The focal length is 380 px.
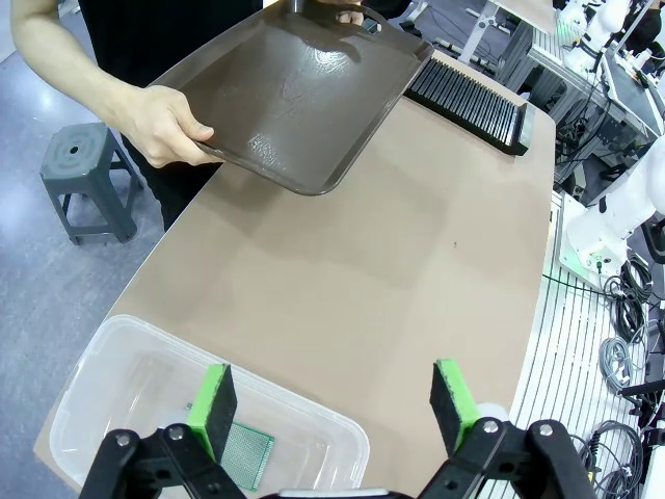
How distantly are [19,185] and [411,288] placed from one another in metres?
1.91

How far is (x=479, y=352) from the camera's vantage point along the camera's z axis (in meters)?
0.54

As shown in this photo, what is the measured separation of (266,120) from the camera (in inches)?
17.78

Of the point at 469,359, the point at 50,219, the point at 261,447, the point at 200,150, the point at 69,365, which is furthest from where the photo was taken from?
the point at 50,219

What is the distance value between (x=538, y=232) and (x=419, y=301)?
32.4cm

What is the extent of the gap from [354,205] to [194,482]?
55.2 cm

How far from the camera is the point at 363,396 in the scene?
0.48m

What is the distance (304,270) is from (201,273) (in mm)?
150

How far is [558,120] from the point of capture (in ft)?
5.20

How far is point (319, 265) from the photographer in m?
0.55

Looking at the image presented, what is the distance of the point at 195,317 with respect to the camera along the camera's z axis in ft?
1.58

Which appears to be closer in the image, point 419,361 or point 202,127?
point 202,127

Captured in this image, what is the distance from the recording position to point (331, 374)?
19.00 inches

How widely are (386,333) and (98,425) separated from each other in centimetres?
42.0

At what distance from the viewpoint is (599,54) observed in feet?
4.18

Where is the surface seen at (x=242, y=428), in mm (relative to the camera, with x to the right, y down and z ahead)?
(-113, 220, 427)

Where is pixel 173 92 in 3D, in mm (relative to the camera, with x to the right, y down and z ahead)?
(-186, -188, 382)

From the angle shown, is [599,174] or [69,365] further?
[599,174]

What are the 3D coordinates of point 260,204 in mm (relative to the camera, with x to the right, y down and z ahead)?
(-113, -78, 575)

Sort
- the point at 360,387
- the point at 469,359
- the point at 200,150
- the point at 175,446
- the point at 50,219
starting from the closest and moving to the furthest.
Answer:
1. the point at 175,446
2. the point at 200,150
3. the point at 360,387
4. the point at 469,359
5. the point at 50,219

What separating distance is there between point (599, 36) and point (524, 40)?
52.2 centimetres

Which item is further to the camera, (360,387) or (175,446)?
(360,387)

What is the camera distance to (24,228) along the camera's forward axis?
1301 mm
